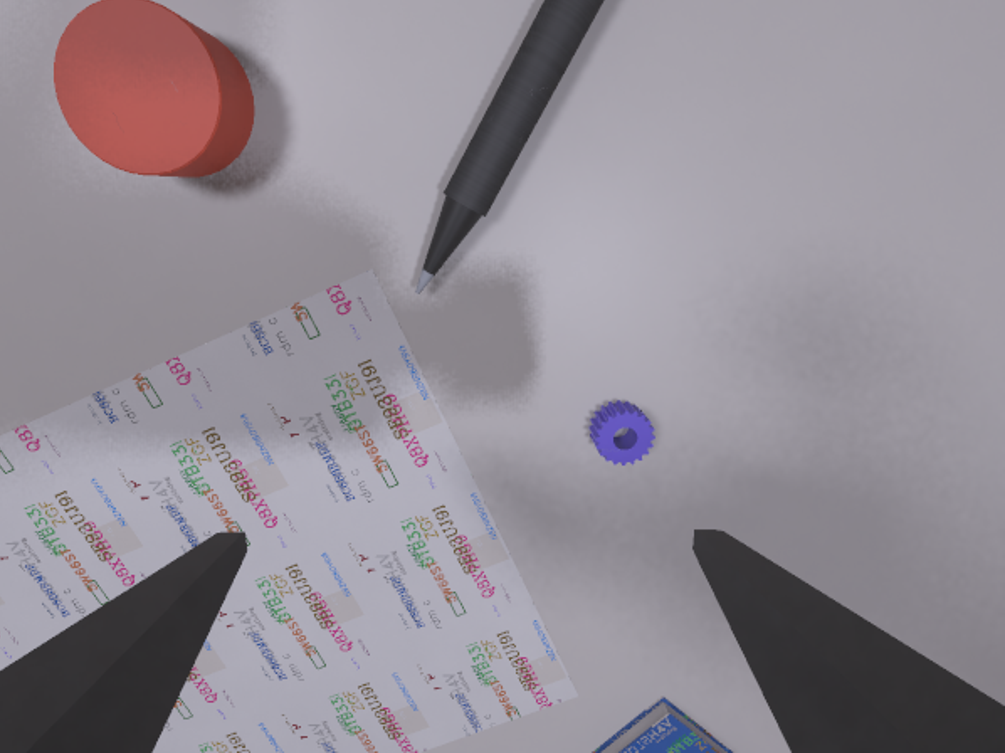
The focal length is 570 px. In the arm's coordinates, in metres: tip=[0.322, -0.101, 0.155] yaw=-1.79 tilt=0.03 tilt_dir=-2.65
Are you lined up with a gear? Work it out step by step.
Gear: pixel (626, 442)
Where the gripper would land: (464, 379)
Error right in the image ≈ 0.062 m
Error up in the image ≈ -0.024 m
Image right, in the arm's axes = (cos(yaw), sin(yaw)) = (cos(-1.79), sin(-1.79)) = (-0.217, -0.976)
Image up, in the arm's axes = (-sin(yaw), cos(yaw)) = (0.976, -0.217)
Move = error right × image right + error up × image up = 0.062 × (-0.217, -0.976) + (-0.024) × (0.976, -0.217) = (-0.037, -0.055) m
Goal = tip + move = (0.322, -0.101) + (-0.037, -0.055) = (0.285, -0.156) m
Length of the move = √((-0.037)² + (-0.055)²) = 0.066 m
Lined up (within 0.02 m)? 0.066 ≥ 0.02, so no
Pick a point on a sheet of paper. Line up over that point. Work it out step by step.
Sheet of paper: pixel (326, 508)
Where the gripper would land: (464, 379)
Error right in the image ≈ -0.056 m
Error up in the image ≈ -0.053 m
Image right, in the arm's axes = (cos(yaw), sin(yaw)) = (cos(-1.79), sin(-1.79)) = (-0.217, -0.976)
Image up, in the arm's axes = (-sin(yaw), cos(yaw)) = (0.976, -0.217)
Move = error right × image right + error up × image up = -0.056 × (-0.217, -0.976) + (-0.053) × (0.976, -0.217) = (-0.040, 0.066) m
Goal = tip + move = (0.322, -0.101) + (-0.040, 0.066) = (0.282, -0.035) m
Length of the move = √((-0.040)² + 0.066²) = 0.077 m
Lined up before moving (within 0.02 m)? 0.077 ≥ 0.02, so no
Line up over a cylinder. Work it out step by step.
Cylinder: pixel (152, 89)
Where the gripper would land: (464, 379)
Error right in the image ≈ -0.087 m
Error up in the image ≈ 0.097 m
Image right, in the arm's axes = (cos(yaw), sin(yaw)) = (cos(-1.79), sin(-1.79)) = (-0.217, -0.976)
Image up, in the arm's axes = (-sin(yaw), cos(yaw)) = (0.976, -0.217)
Move = error right × image right + error up × image up = -0.087 × (-0.217, -0.976) + 0.097 × (0.976, -0.217) = (0.114, 0.064) m
Goal = tip + move = (0.322, -0.101) + (0.114, 0.064) = (0.436, -0.037) m
Length of the move = √(0.114² + 0.064²) = 0.131 m
Lined up before moving (within 0.02 m)? 0.131 ≥ 0.02, so no
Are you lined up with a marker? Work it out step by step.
Marker: pixel (523, 94)
Where the gripper would land: (464, 379)
Error right in the image ≈ 0.019 m
Error up in the image ≈ 0.098 m
Image right, in the arm's axes = (cos(yaw), sin(yaw)) = (cos(-1.79), sin(-1.79)) = (-0.217, -0.976)
Image up, in the arm's axes = (-sin(yaw), cos(yaw)) = (0.976, -0.217)
Move = error right × image right + error up × image up = 0.019 × (-0.217, -0.976) + 0.098 × (0.976, -0.217) = (0.092, -0.040) m
Goal = tip + move = (0.322, -0.101) + (0.092, -0.040) = (0.414, -0.141) m
Length of the move = √(0.092² + (-0.040)²) = 0.100 m
Lined up (within 0.02 m)? 0.100 ≥ 0.02, so no
